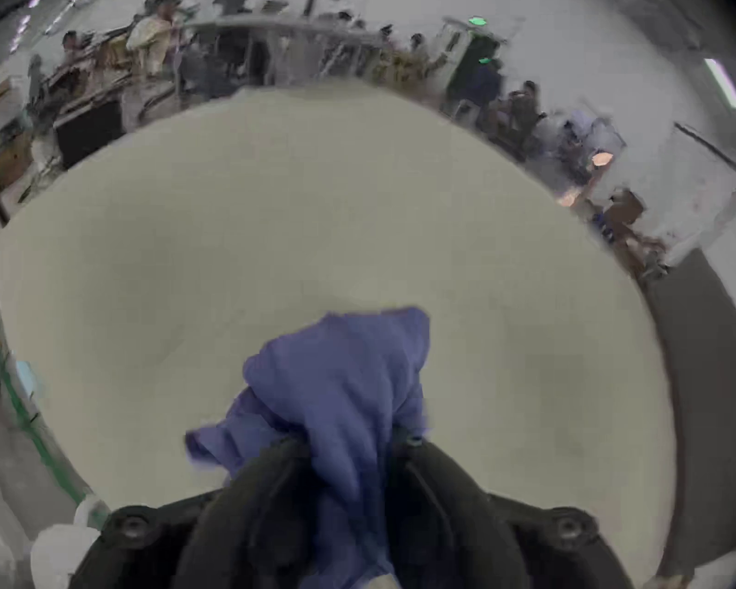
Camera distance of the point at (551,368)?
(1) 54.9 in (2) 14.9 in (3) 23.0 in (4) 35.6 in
2
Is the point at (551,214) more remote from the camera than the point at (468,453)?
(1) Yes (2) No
1
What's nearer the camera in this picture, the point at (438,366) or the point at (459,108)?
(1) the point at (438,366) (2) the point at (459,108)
1
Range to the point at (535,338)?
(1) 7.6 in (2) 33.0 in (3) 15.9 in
3
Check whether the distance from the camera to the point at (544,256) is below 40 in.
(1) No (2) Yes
2
